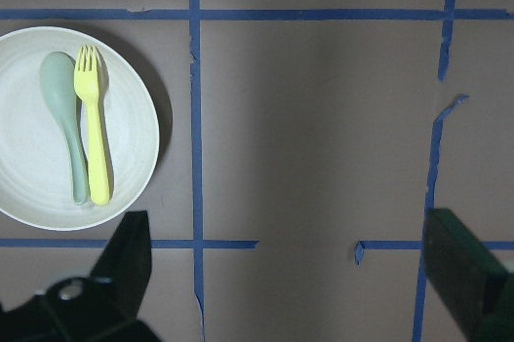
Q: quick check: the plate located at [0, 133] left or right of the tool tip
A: Left.
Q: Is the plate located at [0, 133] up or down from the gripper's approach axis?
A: Down.
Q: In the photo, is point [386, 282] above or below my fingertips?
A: Below.
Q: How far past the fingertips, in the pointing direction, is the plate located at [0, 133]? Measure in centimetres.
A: 28.4 centimetres.
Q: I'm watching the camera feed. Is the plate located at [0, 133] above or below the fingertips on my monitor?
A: Above.
